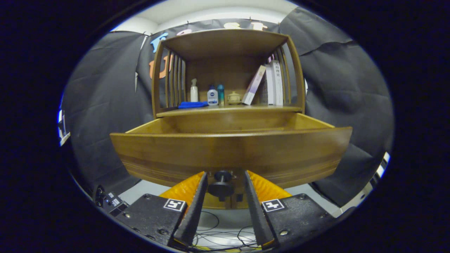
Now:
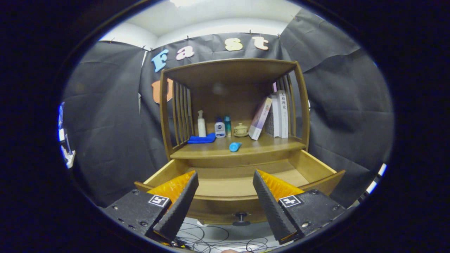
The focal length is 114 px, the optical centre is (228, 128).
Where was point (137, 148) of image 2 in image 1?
[131, 124]
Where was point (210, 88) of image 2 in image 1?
[205, 59]
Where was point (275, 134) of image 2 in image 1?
[269, 101]
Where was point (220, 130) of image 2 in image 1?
[213, 97]
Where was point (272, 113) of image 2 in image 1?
[266, 81]
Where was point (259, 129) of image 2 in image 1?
[252, 93]
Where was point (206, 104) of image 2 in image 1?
[200, 75]
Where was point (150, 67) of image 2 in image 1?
[149, 48]
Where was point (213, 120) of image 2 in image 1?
[206, 88]
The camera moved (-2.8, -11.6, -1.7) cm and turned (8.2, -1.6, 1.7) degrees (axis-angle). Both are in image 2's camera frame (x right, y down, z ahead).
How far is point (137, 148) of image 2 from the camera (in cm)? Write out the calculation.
Match in image 1: (131, 124)
Lens distortion: too large to triangulate
Depth ~ 81.2 cm
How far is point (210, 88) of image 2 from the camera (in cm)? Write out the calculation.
Match in image 1: (205, 59)
Lens distortion: too large to triangulate
Depth ~ 67.4 cm
